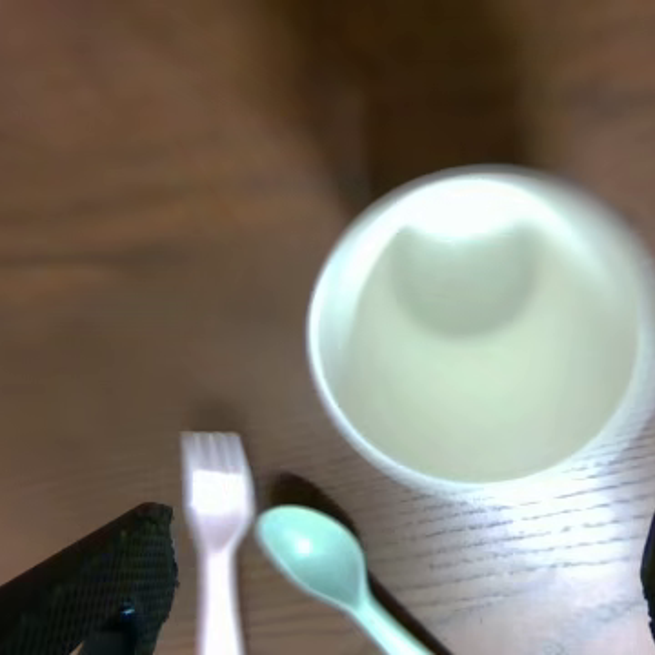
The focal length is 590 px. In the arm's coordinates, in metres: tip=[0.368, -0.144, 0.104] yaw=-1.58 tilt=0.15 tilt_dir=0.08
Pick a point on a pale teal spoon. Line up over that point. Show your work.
Pale teal spoon: at (310, 544)
Spot straight below the gripper: (400, 424)
Gap right in the image ~ -0.037 m
Gap up in the image ~ -0.092 m
Image right, in the arm's axes = (cos(yaw), sin(yaw)) = (cos(-1.58), sin(-1.58)) = (-0.009, -1.000)
Image up, in the arm's axes = (-sin(yaw), cos(yaw)) = (1.000, -0.009)
Move = gap right * image right + gap up * image up = -0.037 * (-0.009, -1.000) + (-0.092) * (1.000, -0.009) = (-0.092, 0.038) m
New position = tip + move = (0.368, -0.144) + (-0.092, 0.038) = (0.276, -0.106) m
Distance to move = sqrt((-0.092)**2 + 0.038**2) = 0.100 m
Already lined up (within 0.02 m)? 0.100 >= 0.02, so no
